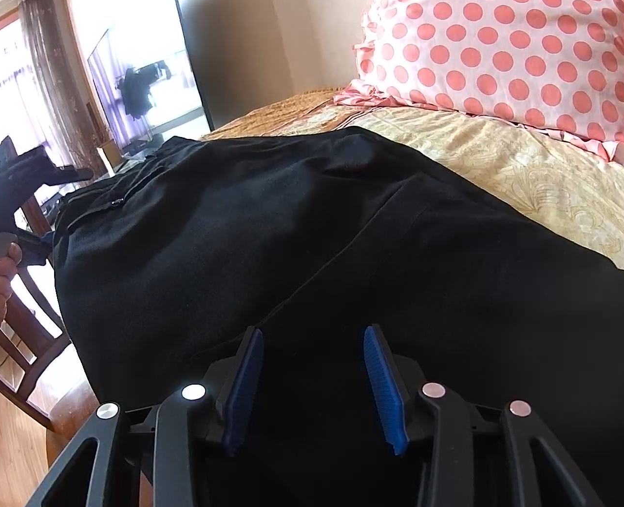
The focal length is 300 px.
The photo places the spot at pixel x=522, y=42 at a depth of 23.1 centimeters.
As far as I can tell, the spot at pixel x=472, y=327 is 11.8 centimeters from the camera.
Going straight from the spot at pixel x=502, y=120 to the spot at pixel x=130, y=337 covers 44.7 centimeters.
distance from the spot at pixel x=561, y=248 to the spot at pixel x=472, y=327 is roughly 8.0 centimeters
The range from the camera to the spot at pixel x=375, y=485 is 7.8 centimeters.
The distance between the lens and the spot at pixel x=125, y=85 is 166.0 centimeters.
Seen from the camera, the spot at pixel x=561, y=248 lies at a depth of 12.8 centimeters.
The estimated depth of the spot at pixel x=130, y=337 from the camera is 13.9 centimeters.
